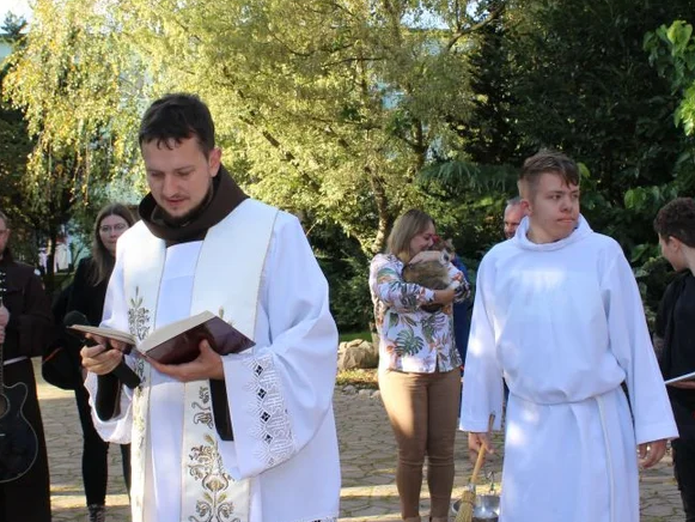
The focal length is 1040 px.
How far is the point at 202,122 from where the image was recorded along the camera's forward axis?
3062mm

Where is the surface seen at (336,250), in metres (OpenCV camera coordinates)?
(-0.21, -0.20, 19.86)

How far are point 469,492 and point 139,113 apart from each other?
48.0ft

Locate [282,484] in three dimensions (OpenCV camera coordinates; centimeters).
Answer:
(-19, 66, 309)

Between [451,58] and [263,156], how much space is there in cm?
371

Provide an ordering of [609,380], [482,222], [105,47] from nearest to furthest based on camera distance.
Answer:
1. [609,380]
2. [482,222]
3. [105,47]

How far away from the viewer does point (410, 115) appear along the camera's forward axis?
13.9 m

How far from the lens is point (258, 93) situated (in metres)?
14.7

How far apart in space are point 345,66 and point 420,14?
4.36ft

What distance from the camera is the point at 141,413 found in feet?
10.5

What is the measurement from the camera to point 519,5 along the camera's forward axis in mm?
14492

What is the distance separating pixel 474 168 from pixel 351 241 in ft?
26.1

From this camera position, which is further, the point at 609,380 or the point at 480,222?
the point at 480,222

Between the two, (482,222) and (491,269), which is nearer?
(491,269)

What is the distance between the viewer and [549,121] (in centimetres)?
1079

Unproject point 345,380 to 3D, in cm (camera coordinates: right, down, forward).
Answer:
(-4, 169, 1482)

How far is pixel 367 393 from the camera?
45.6ft

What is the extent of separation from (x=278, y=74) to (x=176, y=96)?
11.6 meters

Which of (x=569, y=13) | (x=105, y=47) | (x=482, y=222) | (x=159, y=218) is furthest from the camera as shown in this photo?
(x=105, y=47)

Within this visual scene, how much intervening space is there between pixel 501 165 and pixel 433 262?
6.67 metres

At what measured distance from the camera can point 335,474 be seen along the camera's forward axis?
10.6 ft

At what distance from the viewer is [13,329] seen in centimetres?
627

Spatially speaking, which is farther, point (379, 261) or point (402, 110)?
point (402, 110)
